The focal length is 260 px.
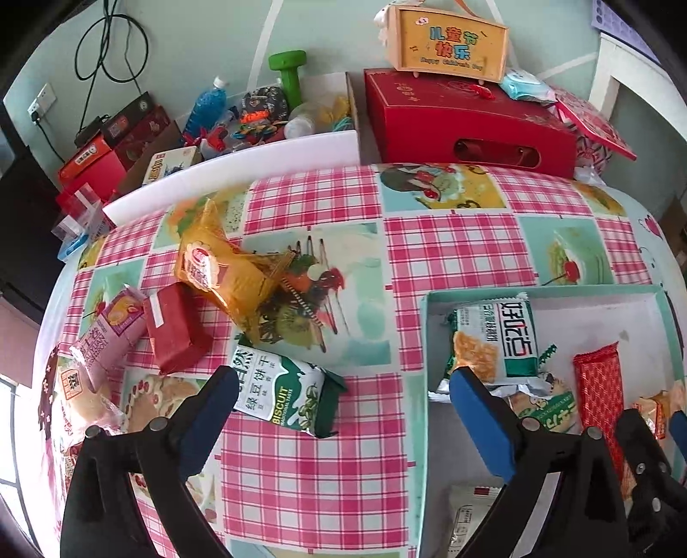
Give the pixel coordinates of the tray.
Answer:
(423,344)

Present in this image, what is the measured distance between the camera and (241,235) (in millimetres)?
224

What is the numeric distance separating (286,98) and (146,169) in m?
0.306

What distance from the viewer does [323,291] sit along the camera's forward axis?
195 mm

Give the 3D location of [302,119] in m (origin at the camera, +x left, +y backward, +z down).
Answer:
(0.054, -0.293, -0.235)

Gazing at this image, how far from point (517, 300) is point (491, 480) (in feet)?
0.385

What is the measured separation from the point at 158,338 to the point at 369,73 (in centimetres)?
50.4

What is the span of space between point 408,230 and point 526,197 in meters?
0.137

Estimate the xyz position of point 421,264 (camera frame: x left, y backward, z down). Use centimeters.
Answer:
(-6.0, -19.2, -2.3)

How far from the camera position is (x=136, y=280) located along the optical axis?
221 millimetres

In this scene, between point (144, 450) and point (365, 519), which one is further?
point (365, 519)

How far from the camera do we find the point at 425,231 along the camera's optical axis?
0.202 m

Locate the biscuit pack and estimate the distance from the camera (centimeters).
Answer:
(283, 397), 13.8 centimeters

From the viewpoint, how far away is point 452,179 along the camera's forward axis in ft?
0.724

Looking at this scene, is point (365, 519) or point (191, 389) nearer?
point (365, 519)

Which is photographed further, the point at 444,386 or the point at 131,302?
the point at 131,302

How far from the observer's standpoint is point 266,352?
0.502 ft

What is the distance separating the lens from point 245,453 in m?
0.146

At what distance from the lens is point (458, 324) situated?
0.142 m
